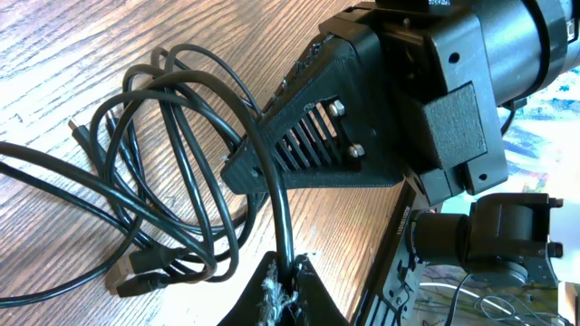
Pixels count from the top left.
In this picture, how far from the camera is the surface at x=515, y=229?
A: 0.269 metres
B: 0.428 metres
A
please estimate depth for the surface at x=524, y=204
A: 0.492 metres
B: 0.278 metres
B
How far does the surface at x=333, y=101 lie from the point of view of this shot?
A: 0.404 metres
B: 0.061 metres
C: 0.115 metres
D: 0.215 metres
C
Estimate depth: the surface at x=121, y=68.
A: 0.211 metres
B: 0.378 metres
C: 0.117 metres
A
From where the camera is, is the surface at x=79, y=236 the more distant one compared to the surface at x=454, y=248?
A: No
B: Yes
A
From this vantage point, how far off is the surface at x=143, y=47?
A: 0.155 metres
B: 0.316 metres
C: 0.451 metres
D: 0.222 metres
D
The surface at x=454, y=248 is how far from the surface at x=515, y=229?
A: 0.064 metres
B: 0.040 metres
A
